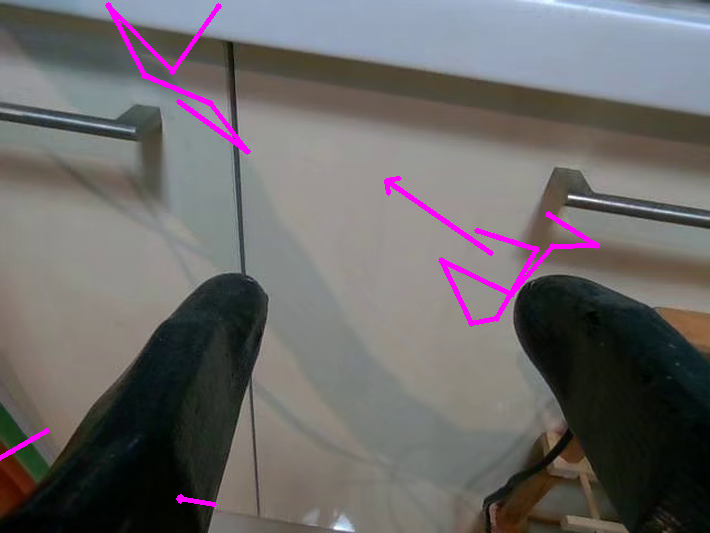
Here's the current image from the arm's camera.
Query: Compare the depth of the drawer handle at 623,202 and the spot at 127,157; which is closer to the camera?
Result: The drawer handle at 623,202.
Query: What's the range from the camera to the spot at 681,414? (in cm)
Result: 5.9 centimeters.
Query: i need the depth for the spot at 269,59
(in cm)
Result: 23.0 centimeters.
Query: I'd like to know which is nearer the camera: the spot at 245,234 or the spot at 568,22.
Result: The spot at 568,22.
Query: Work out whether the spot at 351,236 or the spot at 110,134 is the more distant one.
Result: The spot at 351,236.
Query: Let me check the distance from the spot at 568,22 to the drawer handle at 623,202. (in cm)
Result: 9.4 centimeters.
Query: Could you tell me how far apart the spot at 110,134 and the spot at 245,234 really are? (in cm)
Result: 10.2 centimeters.
